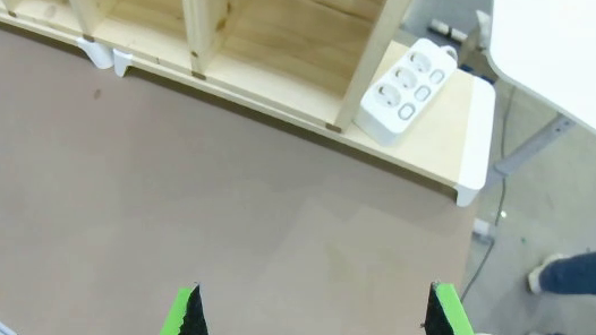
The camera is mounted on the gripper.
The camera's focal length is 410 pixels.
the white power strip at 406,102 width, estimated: 7.0 cm.
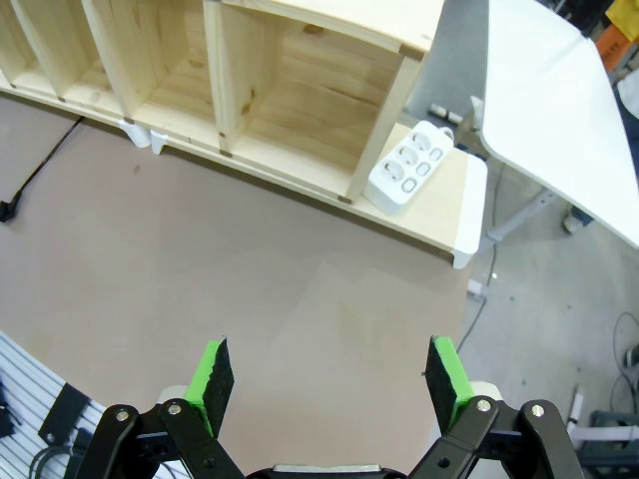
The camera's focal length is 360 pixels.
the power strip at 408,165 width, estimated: 7.2 cm.
